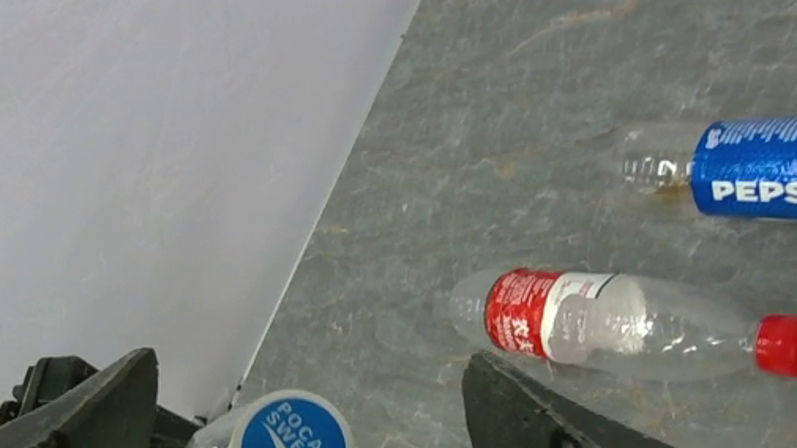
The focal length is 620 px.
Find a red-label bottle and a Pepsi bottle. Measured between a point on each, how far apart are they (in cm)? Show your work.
Red-label bottle: pixel (605, 321), depth ≈ 37.8 cm
Pepsi bottle: pixel (747, 166), depth ≈ 33.8 cm
Difference across the image ≈ 10.6 cm
Depth difference = 37.8 - 33.8 = 4.0 cm
Total distance = sqrt(difference across the image^2 + depth difference^2) = sqrt(10.6^2 + 4.0^2) = 11.3 cm
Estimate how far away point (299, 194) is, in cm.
83.8
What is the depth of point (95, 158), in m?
0.706
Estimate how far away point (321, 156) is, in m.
0.836
